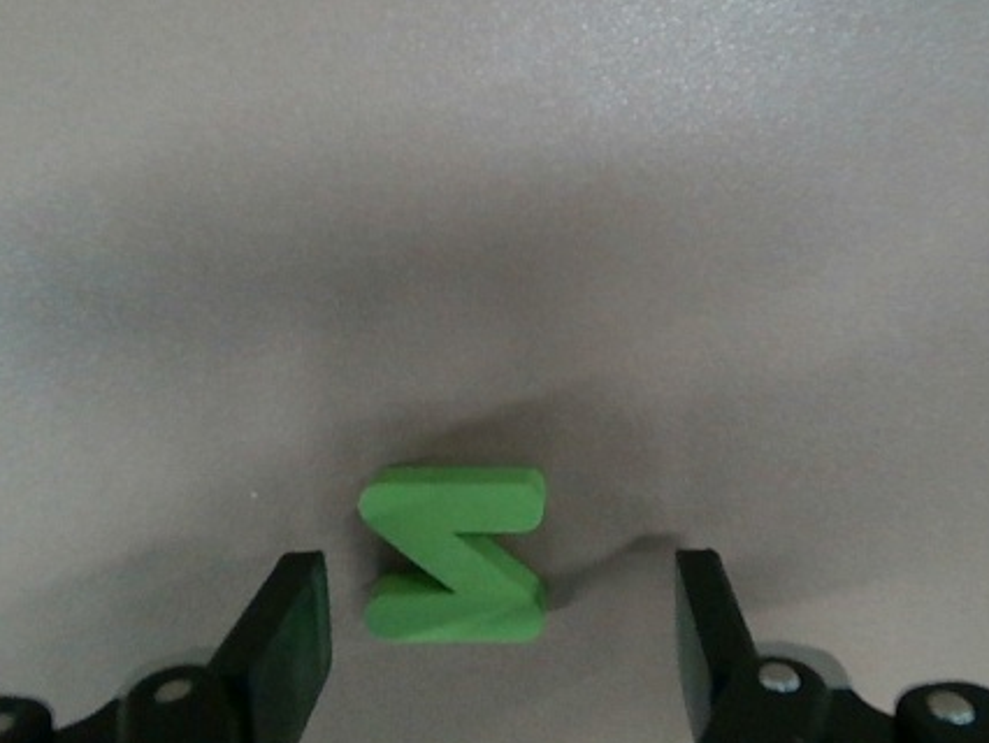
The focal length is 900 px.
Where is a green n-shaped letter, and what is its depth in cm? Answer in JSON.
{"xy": [474, 593], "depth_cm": 15.6}
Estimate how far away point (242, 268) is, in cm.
15.4
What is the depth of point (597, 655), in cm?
16.4
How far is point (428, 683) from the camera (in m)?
0.165
